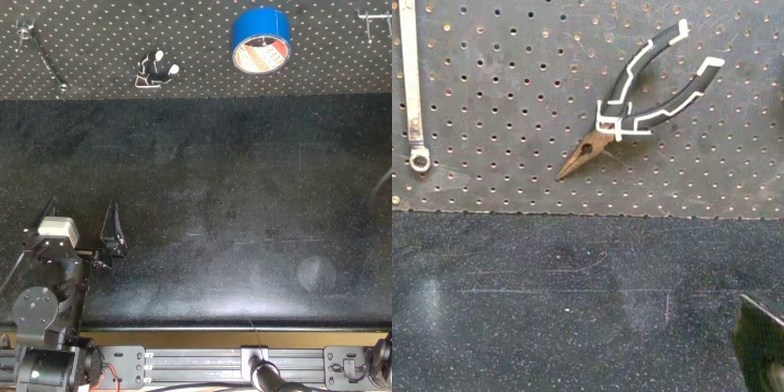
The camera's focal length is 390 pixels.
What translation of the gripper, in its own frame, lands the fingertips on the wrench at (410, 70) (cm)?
left by 11.7 centimeters, up by 1.4 centimeters, forward by 23.5 centimeters
